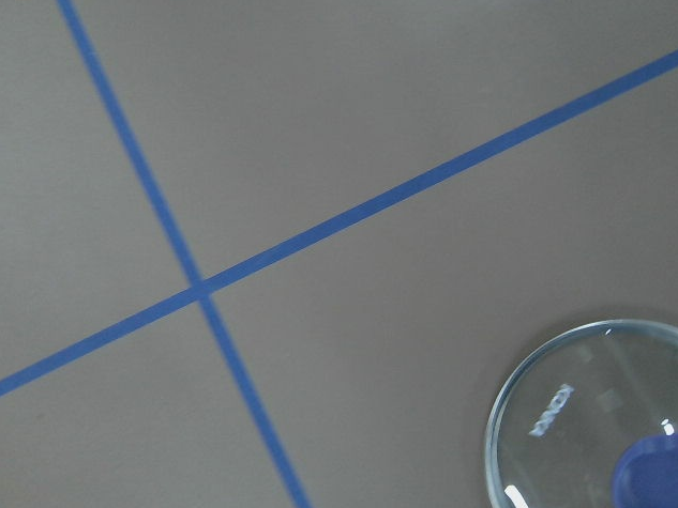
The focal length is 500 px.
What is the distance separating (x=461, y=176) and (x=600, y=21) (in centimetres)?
13.9

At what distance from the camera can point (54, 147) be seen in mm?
351

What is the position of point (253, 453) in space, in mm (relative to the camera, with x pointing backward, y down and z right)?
(-330, 133, -57)

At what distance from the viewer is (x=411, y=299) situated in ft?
1.074

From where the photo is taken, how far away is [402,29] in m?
0.338

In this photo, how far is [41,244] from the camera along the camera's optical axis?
1.141ft

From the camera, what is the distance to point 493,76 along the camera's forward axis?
33.2cm

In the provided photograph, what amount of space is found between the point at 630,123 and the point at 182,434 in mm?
361

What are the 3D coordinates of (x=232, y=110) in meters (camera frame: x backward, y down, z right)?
(-0.343, -0.099, -0.073)

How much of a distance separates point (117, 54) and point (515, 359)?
344mm

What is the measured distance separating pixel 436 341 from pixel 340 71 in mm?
194

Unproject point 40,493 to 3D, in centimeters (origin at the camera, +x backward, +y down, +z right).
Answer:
(-33.9, 16.5, -20.5)

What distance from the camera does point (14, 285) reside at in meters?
0.347

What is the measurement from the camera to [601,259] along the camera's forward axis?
320 millimetres

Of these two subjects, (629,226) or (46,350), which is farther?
(46,350)

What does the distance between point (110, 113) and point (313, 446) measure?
0.268m

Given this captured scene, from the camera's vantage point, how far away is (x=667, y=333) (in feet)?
1.029

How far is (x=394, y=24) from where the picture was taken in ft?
1.111

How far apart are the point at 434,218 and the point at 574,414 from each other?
0.154 meters
